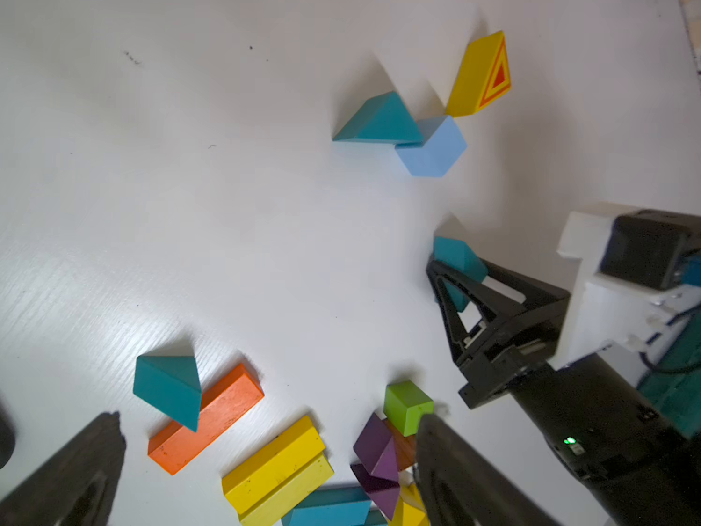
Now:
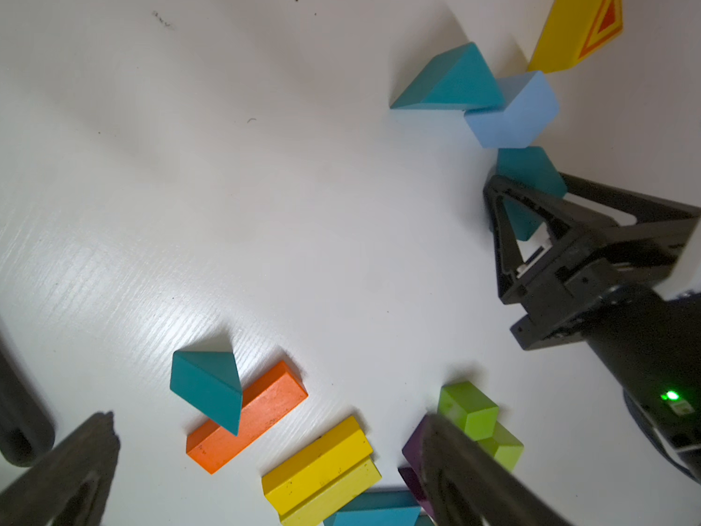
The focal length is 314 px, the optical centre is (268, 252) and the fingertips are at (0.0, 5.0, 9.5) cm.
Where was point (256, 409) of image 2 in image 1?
[216, 409]
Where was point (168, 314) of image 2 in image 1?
[132, 320]
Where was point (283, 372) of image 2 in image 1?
[241, 374]
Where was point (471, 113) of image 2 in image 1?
[399, 146]
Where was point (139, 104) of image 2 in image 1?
[111, 129]
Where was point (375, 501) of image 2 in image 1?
[328, 497]
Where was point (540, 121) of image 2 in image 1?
[454, 155]
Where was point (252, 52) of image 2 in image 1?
[214, 88]
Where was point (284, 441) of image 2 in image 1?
[243, 442]
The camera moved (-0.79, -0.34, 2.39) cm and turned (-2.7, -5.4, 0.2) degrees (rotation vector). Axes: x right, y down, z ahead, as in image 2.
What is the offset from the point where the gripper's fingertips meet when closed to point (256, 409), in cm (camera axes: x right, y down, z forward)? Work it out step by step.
In image 1: (216, 409)
Lens distortion: small
With the camera's turn undone = (216, 409) rotated by (2.7, 5.4, -0.2) degrees = (247, 389)
Parallax in y = 389 − 409 = -20 px
Pixels from centre = 389 − 252 = 137 px
Depth = (focal length × move down − pixels from centre × move ahead) ÷ parallax = (314 × (-0.34) − 137 × 2.39) ÷ (-20) = (-106.76 − 327.43) ÷ (-20) = -434.19 ÷ (-20) = 21.7 cm
Right of the camera ≈ -0.8 cm
Down from the camera ≈ 10.2 cm
From the fingertips = (right, down, depth) − fingertips = (-0.8, 10.2, 21.7) − (0.0, 5.0, 9.5) = (-0.8, 5.2, 12.2) cm
Is that point where the fingertips would close? no
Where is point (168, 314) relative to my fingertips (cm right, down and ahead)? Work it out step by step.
In image 1: (132, 320)
Lens distortion: small
With the camera's turn undone = (132, 320) rotated by (2.7, 5.4, -0.2) degrees = (167, 303)
Parallax in y = 303 − 314 = -11 px
Pixels from centre = 303 − 252 = 51 px
Depth = (focal length × move down − pixels from centre × move ahead) ÷ parallax = (314 × (-0.34) − 51 × 2.39) ÷ (-11) = (-106.76 − 121.89) ÷ (-11) = -228.65 ÷ (-11) = 20.8 cm
Right of the camera ≈ -6.7 cm
Down from the camera ≈ 3.9 cm
From the fingertips = (right, down, depth) − fingertips = (-6.7, 3.9, 20.8) − (0.0, 5.0, 9.5) = (-6.7, -1.1, 11.3) cm
Is that point where the fingertips would close? no
